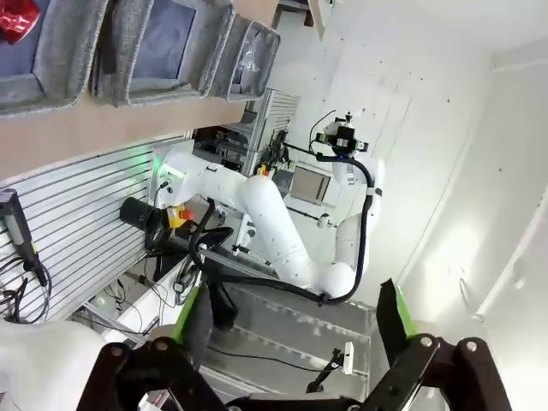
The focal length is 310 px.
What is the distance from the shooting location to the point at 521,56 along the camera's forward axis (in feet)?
6.98

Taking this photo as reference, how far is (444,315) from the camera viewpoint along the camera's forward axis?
7.610 ft

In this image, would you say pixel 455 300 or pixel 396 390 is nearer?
pixel 396 390

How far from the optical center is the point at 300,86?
3.56 m

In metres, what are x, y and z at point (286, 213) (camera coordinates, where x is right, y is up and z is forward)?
(0.027, -0.009, 0.899)

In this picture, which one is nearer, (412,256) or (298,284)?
(298,284)

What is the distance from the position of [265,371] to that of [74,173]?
9.157ft

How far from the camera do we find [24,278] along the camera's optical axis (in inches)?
19.49

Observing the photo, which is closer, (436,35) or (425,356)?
(425,356)

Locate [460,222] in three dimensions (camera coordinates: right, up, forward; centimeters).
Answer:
(182.5, -11.5, 272.5)

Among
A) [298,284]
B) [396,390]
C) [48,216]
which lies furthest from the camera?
[298,284]

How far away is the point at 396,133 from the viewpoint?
3372 mm

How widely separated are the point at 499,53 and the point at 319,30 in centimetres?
226.9

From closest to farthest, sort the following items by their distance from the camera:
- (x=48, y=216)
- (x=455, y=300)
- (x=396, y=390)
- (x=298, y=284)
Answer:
(x=396, y=390) < (x=48, y=216) < (x=298, y=284) < (x=455, y=300)

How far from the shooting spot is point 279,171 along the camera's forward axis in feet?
9.25

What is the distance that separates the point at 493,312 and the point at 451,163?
205.3 cm

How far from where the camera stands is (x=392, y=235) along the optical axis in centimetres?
365.5

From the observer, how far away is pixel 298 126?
3682 millimetres

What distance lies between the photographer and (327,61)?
3.39 m

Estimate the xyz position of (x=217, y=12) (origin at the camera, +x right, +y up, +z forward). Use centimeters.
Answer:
(-12.7, 41.8, 55.4)

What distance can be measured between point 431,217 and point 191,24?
3.58 meters

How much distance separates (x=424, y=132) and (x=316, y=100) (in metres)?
1.34

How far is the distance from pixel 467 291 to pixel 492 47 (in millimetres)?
2866
